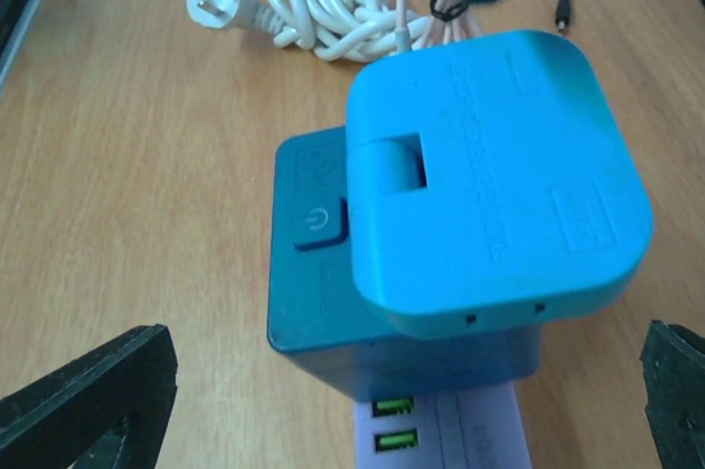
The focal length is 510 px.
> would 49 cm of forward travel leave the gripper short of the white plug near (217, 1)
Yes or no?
No.
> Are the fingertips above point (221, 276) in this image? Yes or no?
No.
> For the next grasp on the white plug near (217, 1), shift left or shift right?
left
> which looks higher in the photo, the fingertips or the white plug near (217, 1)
The white plug near (217, 1).
